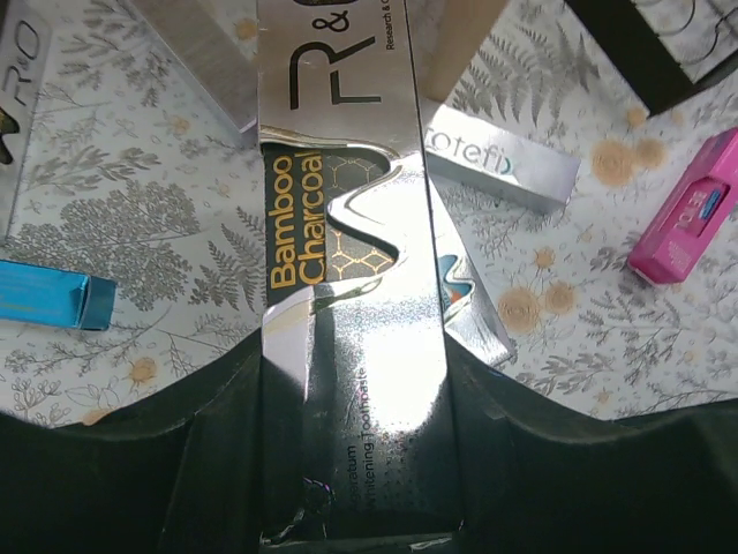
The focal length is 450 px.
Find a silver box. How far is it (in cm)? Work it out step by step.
Position in the image: (473, 152)
Opposite edges: (481, 189), (503, 129)
Span in pixels = sqrt((503 - 481)^2 + (189 - 129)^2) = 64 px
Real span ≈ 5.1 cm
Distance from the camera = focal length * real span / span in pixels = 450 * 5.1 / 64 = 35.9 cm
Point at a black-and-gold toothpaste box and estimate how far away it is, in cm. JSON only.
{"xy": [362, 468], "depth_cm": 10.4}
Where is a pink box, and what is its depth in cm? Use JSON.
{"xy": [703, 199], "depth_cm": 40.5}
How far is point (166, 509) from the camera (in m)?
0.07
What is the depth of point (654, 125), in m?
0.44
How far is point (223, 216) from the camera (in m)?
0.38
